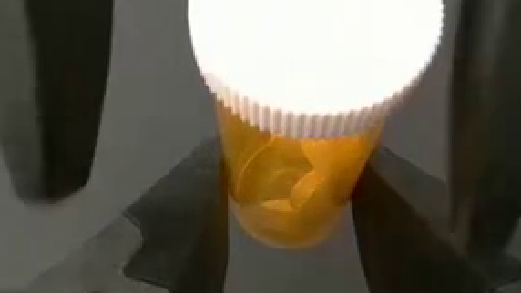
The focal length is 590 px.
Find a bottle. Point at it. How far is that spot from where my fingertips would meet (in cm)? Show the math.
Where the fingertips would meet: at (287, 175), depth: about 11.0 cm
Bottle: at (305, 84), depth: about 6.1 cm
Ahead = object depth - fingertip depth = 6.1 - 11.0 = -4.9 cm
Right of the fingertips: about -0.3 cm
Down from the fingertips: about -1.8 cm
Total distance = sqrt(ahead^2 + right^2 + down^2) = sqrt((-4.9)^2 + (-0.3)^2 + (-1.8)^2) = 5.2 cm
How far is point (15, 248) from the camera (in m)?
0.180
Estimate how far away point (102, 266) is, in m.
0.062
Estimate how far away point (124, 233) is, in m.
0.070
